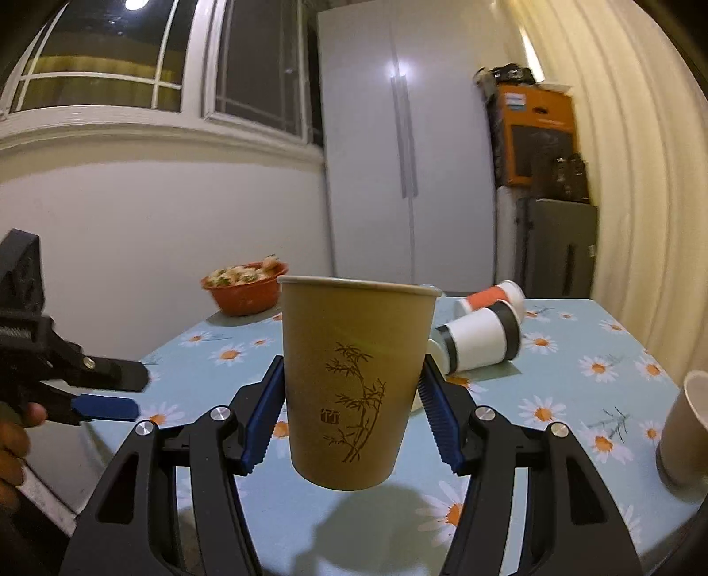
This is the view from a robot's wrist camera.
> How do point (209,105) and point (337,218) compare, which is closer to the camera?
Point (209,105).
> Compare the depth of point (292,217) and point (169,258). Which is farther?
Point (292,217).
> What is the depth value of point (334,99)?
1.41m.
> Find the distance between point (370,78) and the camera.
1.30m.
